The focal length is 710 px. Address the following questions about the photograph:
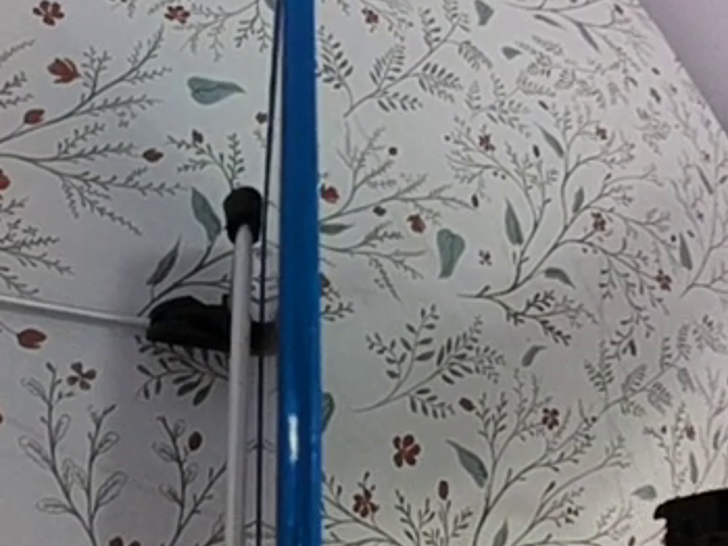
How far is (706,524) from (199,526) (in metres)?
0.196

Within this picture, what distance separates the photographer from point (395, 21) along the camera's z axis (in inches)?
18.28

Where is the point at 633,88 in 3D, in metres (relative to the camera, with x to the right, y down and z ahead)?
(0.247, -0.164, 0.601)

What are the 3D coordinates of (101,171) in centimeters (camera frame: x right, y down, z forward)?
(-12.3, -4.7, 31.6)

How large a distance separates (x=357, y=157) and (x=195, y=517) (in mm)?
217

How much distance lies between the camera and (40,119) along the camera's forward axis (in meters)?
0.308

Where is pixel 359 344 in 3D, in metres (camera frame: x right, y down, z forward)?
(-0.002, 0.036, 0.353)

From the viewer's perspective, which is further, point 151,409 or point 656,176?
point 656,176

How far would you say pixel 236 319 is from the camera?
32.0 cm

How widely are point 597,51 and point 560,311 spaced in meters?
0.284

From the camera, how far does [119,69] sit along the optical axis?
0.342m

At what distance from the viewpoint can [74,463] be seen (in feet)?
0.864

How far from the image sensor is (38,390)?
266mm

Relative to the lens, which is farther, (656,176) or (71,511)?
(656,176)

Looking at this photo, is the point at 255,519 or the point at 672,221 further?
the point at 672,221

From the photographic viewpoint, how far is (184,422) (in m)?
0.294

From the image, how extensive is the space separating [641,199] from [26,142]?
44.5 cm

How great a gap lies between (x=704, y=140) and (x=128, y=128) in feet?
1.802

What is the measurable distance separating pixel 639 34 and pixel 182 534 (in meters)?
0.625

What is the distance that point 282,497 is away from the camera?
85 millimetres

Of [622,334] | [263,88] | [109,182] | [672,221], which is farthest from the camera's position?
[672,221]

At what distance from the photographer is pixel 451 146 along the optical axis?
1.455ft

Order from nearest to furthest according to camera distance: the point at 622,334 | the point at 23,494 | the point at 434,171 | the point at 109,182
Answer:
the point at 23,494 → the point at 109,182 → the point at 434,171 → the point at 622,334
